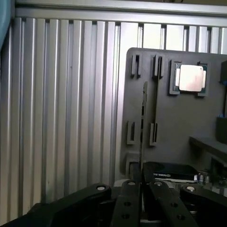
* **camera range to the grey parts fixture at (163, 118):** 31.0 cm
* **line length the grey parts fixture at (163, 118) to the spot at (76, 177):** 18.3 cm
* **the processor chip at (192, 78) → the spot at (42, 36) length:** 26.0 cm
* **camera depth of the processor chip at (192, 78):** 29.3 cm
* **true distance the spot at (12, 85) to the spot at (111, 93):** 16.9 cm
